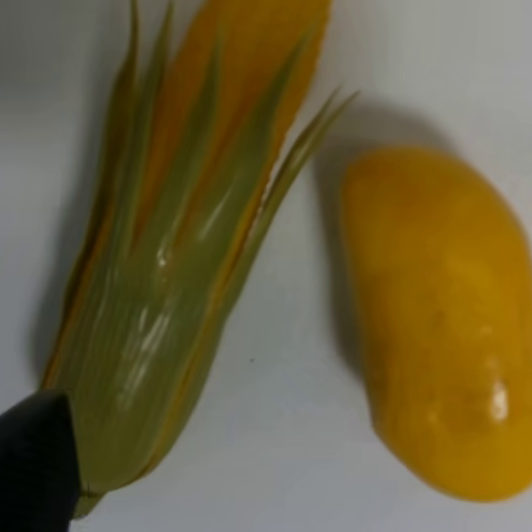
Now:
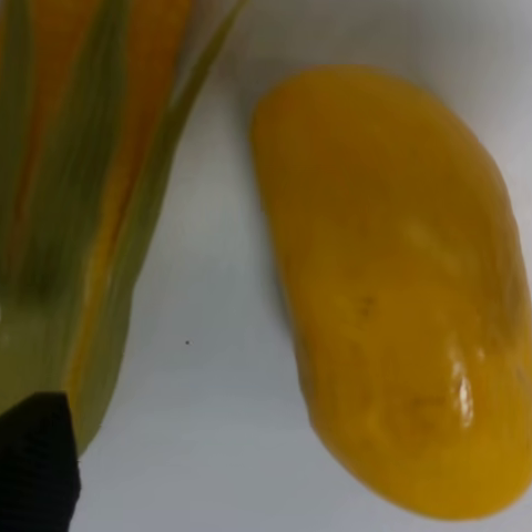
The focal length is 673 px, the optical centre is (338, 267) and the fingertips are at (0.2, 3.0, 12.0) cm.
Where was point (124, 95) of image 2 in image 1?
[267, 155]
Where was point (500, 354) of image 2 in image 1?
[528, 363]
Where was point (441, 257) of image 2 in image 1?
[489, 283]
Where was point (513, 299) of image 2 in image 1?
out of view
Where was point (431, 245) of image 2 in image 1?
[484, 274]
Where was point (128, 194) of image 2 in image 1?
[246, 232]
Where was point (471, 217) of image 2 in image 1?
[512, 255]
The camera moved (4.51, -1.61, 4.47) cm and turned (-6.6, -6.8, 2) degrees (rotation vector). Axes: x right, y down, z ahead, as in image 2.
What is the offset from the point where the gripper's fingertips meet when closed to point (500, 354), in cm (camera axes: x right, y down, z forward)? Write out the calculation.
In image 1: (528, 363)
Lens distortion: small
Corrected for the turn = (528, 363) rotated by (6.6, 6.8, -2) degrees = (617, 279)
Parallax in x = 617 - 500 = 117 px
Pixels from centre = 617 - 338 = 279 px
Depth = (focal length * move right - pixels from centre * move ahead) / parallax = (673 * 4.51 - 279 * 4.47) / 117 = (3035.23 - 1247.13) / 117 = 1788.1 / 117 = 15.3 cm
Right of the camera = (x - centre x) * depth / focal length = (500 - 338) * 15.3 / 673 = 3.7 cm
Down from the camera = (y - centre y) * depth / focal length = (354 - 267) * 15.3 / 673 = 2.0 cm
Offset = (right, down, depth) - fingertips = (3.7, 2.0, 15.3) - (0.2, 3.0, 12.0) = (3.5, -1.0, 3.3) cm
Between the fingers? no
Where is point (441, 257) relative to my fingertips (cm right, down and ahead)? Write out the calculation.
In image 1: (489, 283)
Lens distortion: small
Corrected for the turn = (489, 283) rotated by (6.6, 6.8, -2) degrees = (576, 197)
Parallax in x = 576 - 441 = 135 px
Pixels from centre = 576 - 338 = 238 px
Depth = (focal length * move right - pixels from centre * move ahead) / parallax = (673 * 4.51 - 238 * 4.47) / 135 = (3035.23 - 1063.86) / 135 = 1971.37 / 135 = 14.6 cm
Right of the camera = (x - centre x) * depth / focal length = (441 - 338) * 14.6 / 673 = 2.2 cm
Down from the camera = (y - centre y) * depth / focal length = (257 - 267) * 14.6 / 673 = -0.2 cm
Offset = (right, down, depth) - fingertips = (2.2, -0.2, 14.6) - (0.2, 3.0, 12.0) = (2.0, -3.2, 2.6) cm
Between the fingers? no
